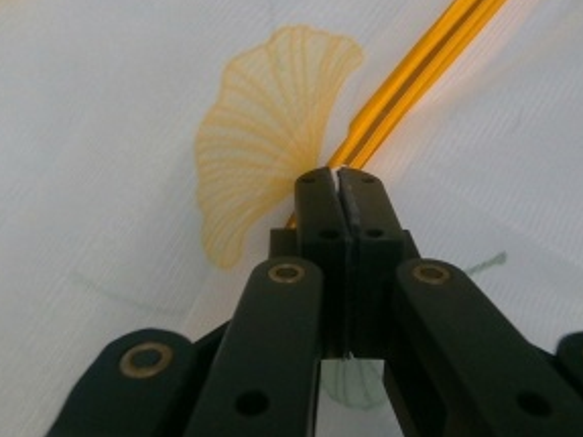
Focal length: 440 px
What's the distance to the point at (539, 108) from the camera position (m)? Roughly is fine. Answer: The camera sees the point at (539, 108) at a depth of 0.12 m.
What depth does the camera see the orange zipper at (423, 66) at (m)? Roughly is fine. Answer: The z-distance from the camera to the orange zipper at (423, 66) is 0.12 m.
What depth does the camera see the point at (133, 175) at (m)? Roughly is fine. Answer: The z-distance from the camera to the point at (133, 175) is 0.11 m.
